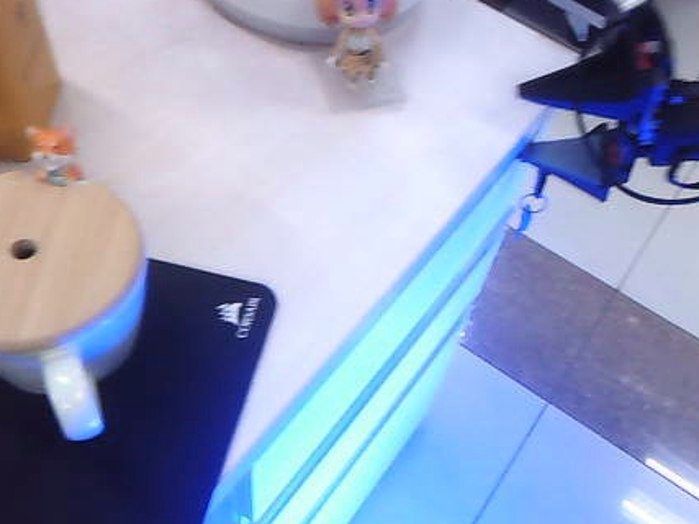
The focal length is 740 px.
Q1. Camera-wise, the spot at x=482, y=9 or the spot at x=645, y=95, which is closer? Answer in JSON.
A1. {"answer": "spot at x=645, y=95"}

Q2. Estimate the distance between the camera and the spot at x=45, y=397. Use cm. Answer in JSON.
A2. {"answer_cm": 40.7}

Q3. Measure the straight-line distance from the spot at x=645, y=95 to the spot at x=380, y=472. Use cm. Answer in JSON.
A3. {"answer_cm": 74.9}

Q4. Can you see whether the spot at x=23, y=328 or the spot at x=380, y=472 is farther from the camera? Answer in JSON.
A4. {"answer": "spot at x=380, y=472"}

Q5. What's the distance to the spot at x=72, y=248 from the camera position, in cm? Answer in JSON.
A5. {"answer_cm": 36.6}

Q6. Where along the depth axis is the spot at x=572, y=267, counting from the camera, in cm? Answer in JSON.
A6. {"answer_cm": 142.4}

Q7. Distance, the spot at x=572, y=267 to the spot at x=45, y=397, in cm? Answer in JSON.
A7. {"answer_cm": 118.0}

